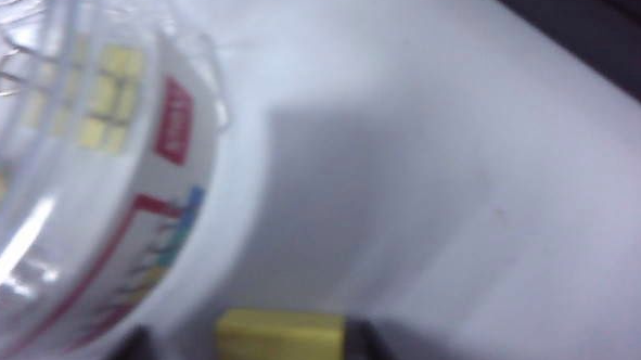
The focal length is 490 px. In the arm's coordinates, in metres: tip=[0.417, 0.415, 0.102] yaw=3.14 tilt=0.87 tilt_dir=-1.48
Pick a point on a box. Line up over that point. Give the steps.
Box: at (71, 151)
Spot straight below the gripper: (263, 328)
Error right in the picture ~ -0.016 m
Error up in the picture ~ 0.023 m
Picture right, in the arm's axes = (cos(yaw), sin(yaw)) = (cos(3.14), sin(3.14)) = (-1.000, 0.002)
Picture up, in the arm's axes = (-sin(yaw), cos(yaw)) = (-0.002, -1.000)
Move = error right * picture right + error up * picture up = -0.016 * (-1.000, 0.002) + 0.023 * (-0.002, -1.000) = (0.016, -0.023) m
Target = tip + move = (0.417, 0.415) + (0.016, -0.023) = (0.433, 0.392) m
Distance to move = sqrt(0.016**2 + (-0.023)**2) = 0.028 m
Lined up before moving (within 0.02 m)? 0.028 >= 0.02, so no
